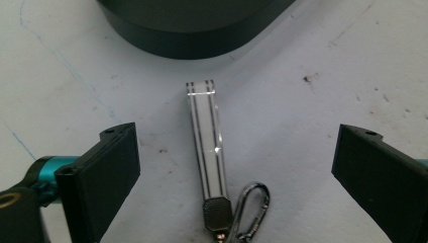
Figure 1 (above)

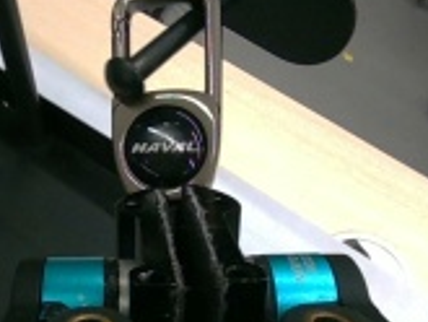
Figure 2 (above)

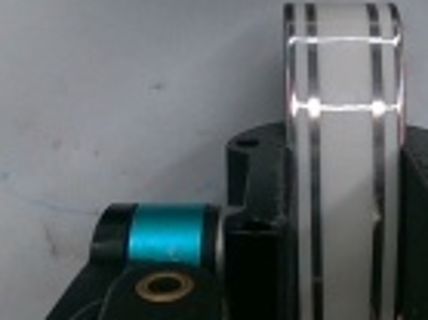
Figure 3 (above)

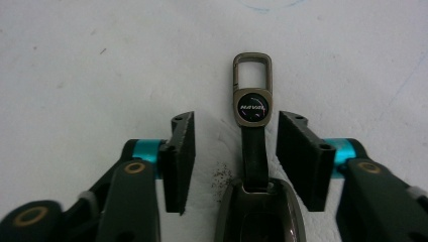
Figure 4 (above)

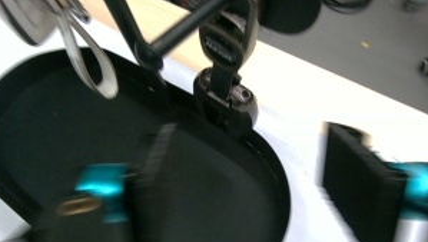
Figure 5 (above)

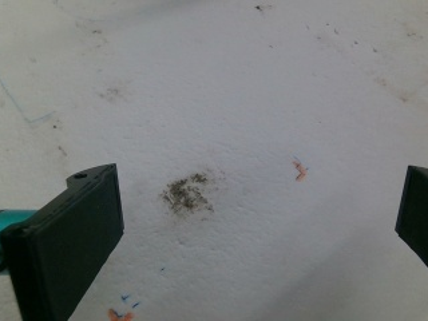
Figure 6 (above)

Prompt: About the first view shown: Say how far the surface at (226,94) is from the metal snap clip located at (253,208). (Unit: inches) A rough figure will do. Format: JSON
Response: {"answer_in": 3}

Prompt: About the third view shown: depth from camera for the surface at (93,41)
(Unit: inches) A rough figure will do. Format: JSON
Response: {"answer_in": 5}

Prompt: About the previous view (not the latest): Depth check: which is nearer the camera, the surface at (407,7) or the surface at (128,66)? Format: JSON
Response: {"answer": "surface at (128,66)"}

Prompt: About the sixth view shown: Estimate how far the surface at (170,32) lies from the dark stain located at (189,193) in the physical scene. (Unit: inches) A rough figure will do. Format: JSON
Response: {"answer_in": 5}

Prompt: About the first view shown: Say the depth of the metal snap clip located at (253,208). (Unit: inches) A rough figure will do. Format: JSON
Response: {"answer_in": 5}

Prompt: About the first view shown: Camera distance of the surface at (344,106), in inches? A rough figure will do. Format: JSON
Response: {"answer_in": 6}

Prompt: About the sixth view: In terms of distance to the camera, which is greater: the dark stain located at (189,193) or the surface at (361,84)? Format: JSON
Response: {"answer": "surface at (361,84)"}

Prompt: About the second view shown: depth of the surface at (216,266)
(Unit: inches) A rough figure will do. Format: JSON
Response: {"answer_in": 3}

